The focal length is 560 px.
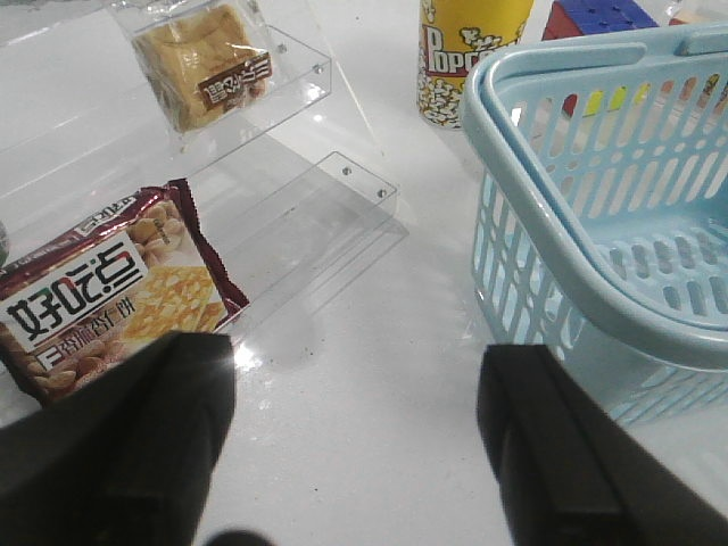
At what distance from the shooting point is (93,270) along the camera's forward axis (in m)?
0.327

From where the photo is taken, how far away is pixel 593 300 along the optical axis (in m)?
0.240

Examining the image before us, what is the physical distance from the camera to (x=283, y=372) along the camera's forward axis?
41.5cm

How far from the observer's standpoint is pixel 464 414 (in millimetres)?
398

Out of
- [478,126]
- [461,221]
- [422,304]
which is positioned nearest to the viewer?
[478,126]

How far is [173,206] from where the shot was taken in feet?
1.166

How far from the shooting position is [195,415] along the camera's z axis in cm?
8.8

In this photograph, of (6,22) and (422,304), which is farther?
(6,22)

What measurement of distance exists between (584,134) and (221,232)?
314 millimetres

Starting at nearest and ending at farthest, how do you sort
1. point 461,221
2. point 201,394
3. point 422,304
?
1. point 201,394
2. point 422,304
3. point 461,221

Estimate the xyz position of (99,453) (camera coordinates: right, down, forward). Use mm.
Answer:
(-36, 28, 76)

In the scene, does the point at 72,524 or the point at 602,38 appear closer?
the point at 72,524

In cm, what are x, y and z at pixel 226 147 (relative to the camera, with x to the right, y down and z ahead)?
(-10.4, -7.6, 42.2)

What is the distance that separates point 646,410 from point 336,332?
220 mm

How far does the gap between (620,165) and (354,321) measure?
24.5 centimetres

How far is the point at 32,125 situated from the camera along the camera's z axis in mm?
595

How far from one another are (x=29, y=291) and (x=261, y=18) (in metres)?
0.255

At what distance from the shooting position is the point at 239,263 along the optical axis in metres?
0.481

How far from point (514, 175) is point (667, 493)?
9.06 inches

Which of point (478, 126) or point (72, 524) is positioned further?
point (478, 126)

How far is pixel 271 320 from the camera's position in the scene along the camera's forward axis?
44.4 centimetres

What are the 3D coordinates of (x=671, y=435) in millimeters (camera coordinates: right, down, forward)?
(213, 130, 391)

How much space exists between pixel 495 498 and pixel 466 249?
21.0 cm
